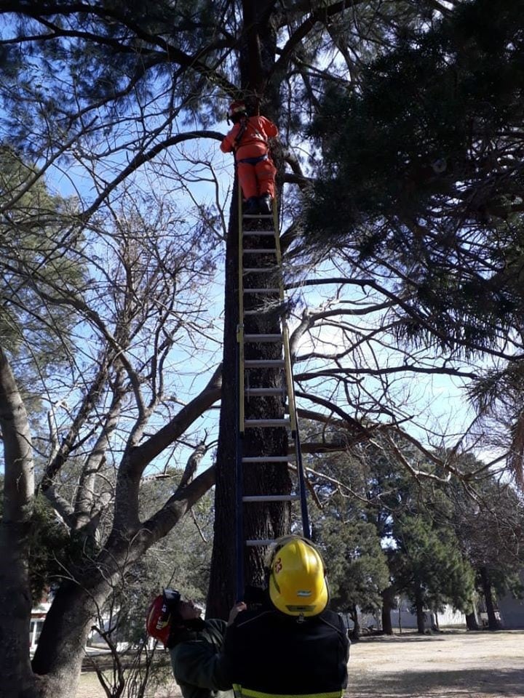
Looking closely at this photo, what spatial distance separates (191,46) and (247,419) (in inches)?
172

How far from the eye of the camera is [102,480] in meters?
9.80

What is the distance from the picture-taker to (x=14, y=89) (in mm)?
6434

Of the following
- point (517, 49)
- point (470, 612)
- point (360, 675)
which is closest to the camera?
point (517, 49)

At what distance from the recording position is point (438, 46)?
13.0ft

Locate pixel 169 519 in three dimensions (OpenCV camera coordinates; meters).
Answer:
(-1.08, 2.01, 7.41)

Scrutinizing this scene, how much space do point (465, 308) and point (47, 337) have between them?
5.38 m

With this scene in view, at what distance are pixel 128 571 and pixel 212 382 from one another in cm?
257

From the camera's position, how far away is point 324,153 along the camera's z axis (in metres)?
4.58

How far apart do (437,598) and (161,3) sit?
33.9 m

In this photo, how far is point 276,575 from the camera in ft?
7.68

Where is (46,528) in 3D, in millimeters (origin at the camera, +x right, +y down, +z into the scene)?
(-2538, 2119, 7406)

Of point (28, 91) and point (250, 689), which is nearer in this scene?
point (250, 689)

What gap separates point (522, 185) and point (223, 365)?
2.89 metres

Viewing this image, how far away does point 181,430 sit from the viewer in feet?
23.7

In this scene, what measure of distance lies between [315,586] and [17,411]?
211 inches

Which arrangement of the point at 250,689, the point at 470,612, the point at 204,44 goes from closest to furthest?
the point at 250,689
the point at 204,44
the point at 470,612

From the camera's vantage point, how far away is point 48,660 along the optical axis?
6602 mm

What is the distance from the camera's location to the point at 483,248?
403 cm

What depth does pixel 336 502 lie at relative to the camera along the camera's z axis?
1159 centimetres

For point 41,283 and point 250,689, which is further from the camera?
point 41,283

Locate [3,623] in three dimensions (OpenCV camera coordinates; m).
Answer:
(-2.68, 2.84, 6.52)

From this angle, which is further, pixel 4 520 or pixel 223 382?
pixel 4 520
